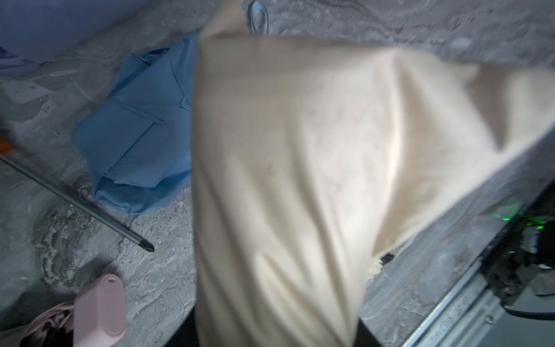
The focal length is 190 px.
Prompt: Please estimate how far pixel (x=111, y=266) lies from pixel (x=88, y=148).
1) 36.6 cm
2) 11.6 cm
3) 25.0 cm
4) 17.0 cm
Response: 2

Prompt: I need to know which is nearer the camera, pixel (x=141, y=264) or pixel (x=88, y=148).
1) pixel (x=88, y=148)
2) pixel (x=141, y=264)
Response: 1

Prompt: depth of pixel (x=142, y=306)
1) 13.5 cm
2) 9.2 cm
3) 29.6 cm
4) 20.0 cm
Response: 4

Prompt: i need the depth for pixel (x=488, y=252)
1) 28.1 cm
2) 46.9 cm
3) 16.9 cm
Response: 1

